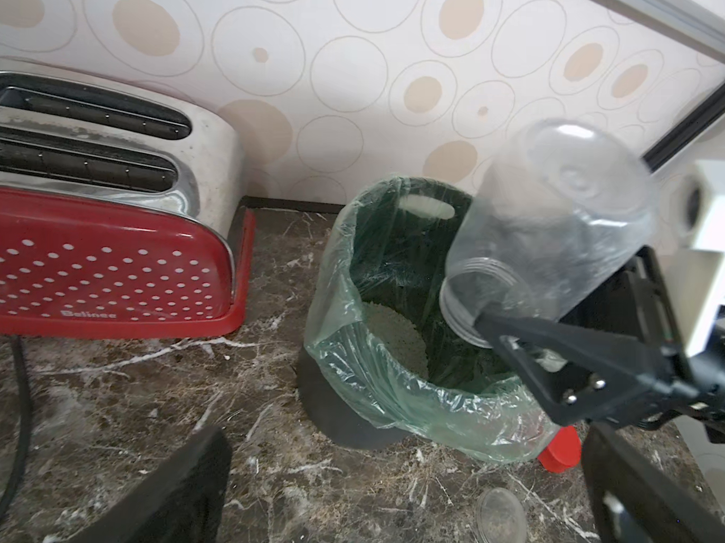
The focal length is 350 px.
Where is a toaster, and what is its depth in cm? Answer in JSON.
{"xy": [78, 221], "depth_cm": 26.3}
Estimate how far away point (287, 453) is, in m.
0.39
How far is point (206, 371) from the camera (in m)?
0.41
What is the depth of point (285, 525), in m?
0.36
